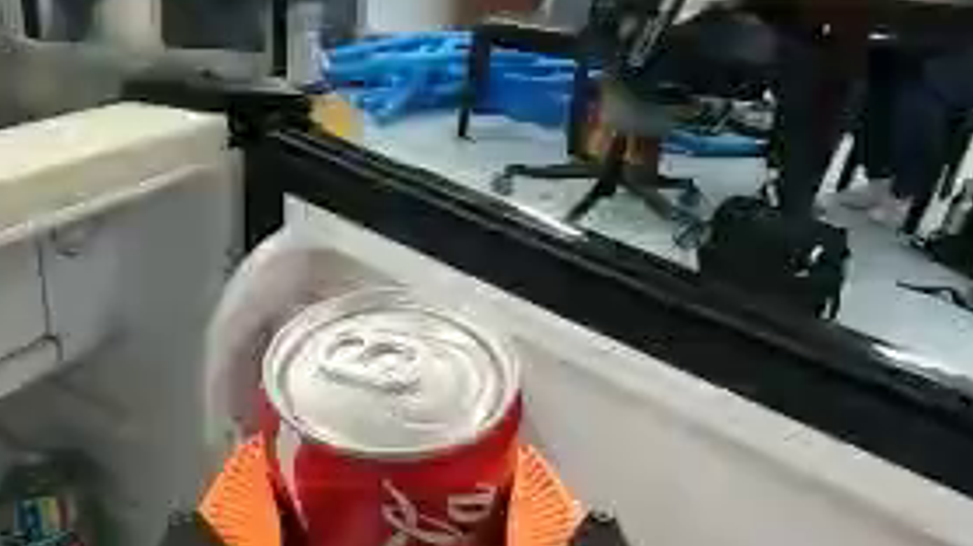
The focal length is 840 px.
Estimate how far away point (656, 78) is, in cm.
250.3
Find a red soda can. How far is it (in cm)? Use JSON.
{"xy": [393, 512], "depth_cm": 16.9}
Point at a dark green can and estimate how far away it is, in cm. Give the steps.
Position in the image: (47, 533)
Edges: (0, 545), (106, 526)
Size in the image = √((106 − 0)² + (545 − 526)²) = 108 px
True size ≈ 7.4 cm
Distance = focal length × true size / size in the image = 840 × 7.4 / 108 = 57.6 cm
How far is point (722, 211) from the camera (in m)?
2.249
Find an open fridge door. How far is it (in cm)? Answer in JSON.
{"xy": [820, 379], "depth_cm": 29.1}
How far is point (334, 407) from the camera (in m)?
0.171
